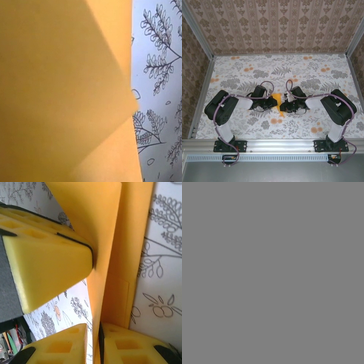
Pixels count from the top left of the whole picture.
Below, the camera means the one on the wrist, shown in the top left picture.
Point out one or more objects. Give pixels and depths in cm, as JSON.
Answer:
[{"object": "folded sheet", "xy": [29, 77], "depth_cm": 6.3}]

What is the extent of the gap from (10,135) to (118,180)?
46mm

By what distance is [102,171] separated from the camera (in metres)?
0.087

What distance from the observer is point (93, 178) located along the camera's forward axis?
0.276 ft

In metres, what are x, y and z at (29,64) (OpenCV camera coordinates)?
(-0.013, -0.005, 0.063)

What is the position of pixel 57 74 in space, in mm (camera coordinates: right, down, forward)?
(-8, -4, 68)

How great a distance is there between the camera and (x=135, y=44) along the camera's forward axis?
101 millimetres

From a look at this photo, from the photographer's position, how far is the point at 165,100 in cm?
12.7

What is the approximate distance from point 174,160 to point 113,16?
0.299 ft

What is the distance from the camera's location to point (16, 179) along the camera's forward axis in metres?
0.068

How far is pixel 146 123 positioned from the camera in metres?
0.118

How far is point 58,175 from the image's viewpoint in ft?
0.242

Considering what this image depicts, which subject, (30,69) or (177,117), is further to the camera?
(177,117)

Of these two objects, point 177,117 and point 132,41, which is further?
point 177,117

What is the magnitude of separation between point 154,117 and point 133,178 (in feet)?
0.100

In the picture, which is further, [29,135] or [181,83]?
[181,83]

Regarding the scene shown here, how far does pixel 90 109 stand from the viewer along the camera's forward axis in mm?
77
